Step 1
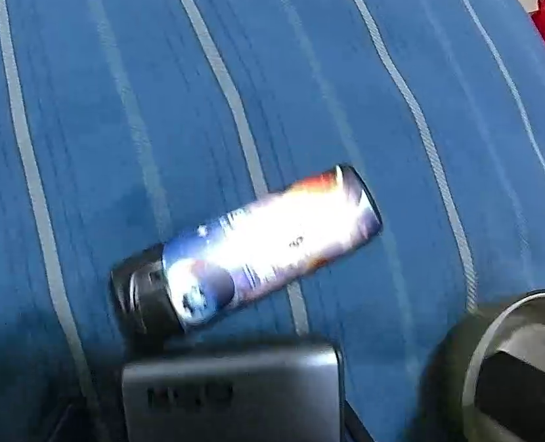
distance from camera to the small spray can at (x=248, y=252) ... 11.0 centimetres
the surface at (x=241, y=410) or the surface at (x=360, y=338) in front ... The surface at (x=241, y=410)
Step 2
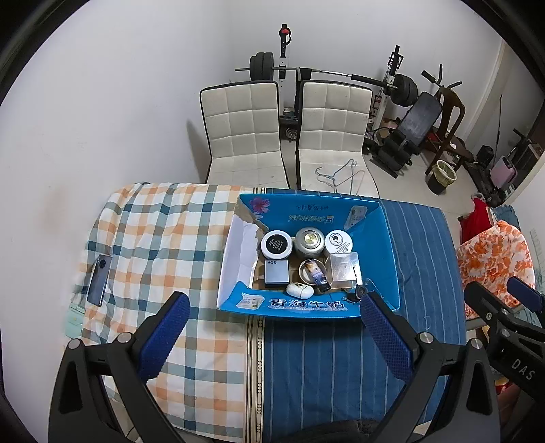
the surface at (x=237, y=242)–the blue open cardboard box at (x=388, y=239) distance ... 33.1 centimetres
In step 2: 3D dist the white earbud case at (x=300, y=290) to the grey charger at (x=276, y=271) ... 6.8 centimetres
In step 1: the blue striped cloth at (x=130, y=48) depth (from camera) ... 12.4 centimetres
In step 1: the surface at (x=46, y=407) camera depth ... 9.5 centimetres
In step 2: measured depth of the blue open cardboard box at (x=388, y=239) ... 40.4 centimetres
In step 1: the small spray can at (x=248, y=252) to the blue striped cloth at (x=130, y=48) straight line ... 8.1 centimetres
